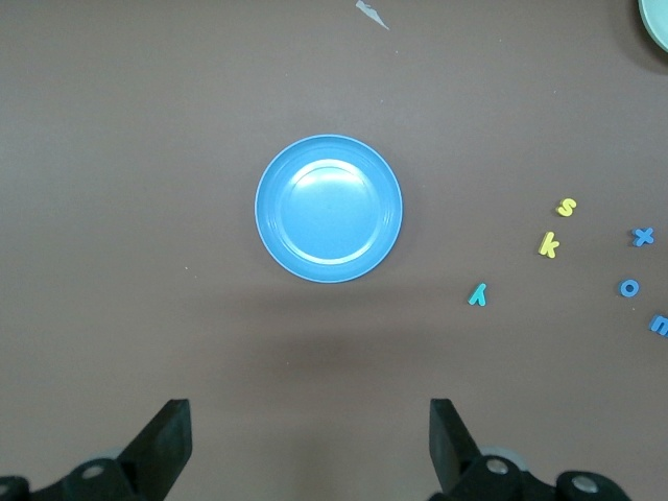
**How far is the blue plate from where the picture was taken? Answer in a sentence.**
It's about 56.0 centimetres away.

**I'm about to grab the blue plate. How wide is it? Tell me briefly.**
19.8 centimetres, roughly.

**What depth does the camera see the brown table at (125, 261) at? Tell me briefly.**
About 58.0 centimetres.

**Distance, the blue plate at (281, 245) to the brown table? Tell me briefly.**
About 23.0 centimetres, straight-line.

